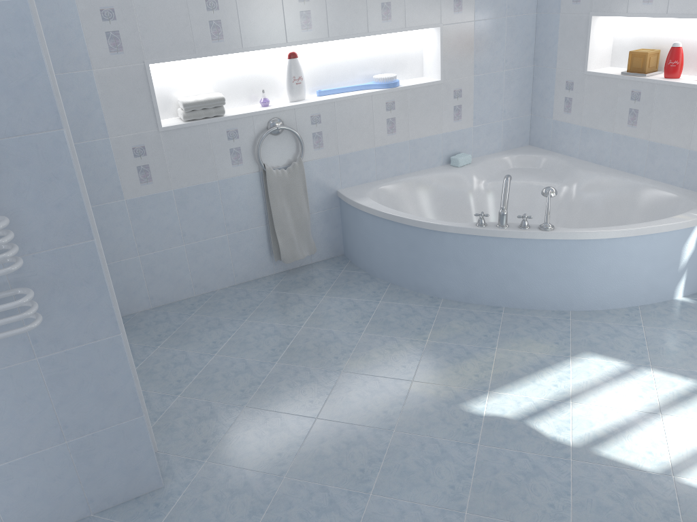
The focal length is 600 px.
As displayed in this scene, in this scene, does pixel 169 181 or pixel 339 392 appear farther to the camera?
pixel 169 181

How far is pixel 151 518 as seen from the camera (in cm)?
210

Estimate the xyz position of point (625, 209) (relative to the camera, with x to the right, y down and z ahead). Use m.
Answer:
(1.63, -0.31, 3.55)

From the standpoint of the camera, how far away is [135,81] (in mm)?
3021

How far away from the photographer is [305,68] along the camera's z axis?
359 cm

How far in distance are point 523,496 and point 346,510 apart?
2.00 ft

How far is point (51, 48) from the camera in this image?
9.21ft

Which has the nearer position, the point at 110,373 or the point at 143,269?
the point at 110,373

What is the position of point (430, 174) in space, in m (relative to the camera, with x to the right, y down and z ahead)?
(0.53, -0.57, 3.94)

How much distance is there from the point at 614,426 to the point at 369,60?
2534mm

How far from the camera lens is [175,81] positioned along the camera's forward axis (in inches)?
130

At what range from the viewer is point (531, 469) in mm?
2176

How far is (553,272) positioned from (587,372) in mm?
585

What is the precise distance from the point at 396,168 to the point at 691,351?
1985mm

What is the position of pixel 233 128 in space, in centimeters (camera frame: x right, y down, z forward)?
(-63, -73, 333)

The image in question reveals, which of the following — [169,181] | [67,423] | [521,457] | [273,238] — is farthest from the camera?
[273,238]

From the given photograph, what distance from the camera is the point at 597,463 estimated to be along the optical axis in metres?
2.18

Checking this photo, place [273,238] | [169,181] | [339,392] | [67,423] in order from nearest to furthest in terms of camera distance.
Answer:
[67,423]
[339,392]
[169,181]
[273,238]

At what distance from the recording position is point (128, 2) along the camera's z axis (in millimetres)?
2886

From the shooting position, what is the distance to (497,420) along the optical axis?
2.42 meters

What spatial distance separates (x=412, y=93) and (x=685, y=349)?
210 centimetres

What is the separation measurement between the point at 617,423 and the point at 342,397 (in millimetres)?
1109

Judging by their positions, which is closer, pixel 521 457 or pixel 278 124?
pixel 521 457
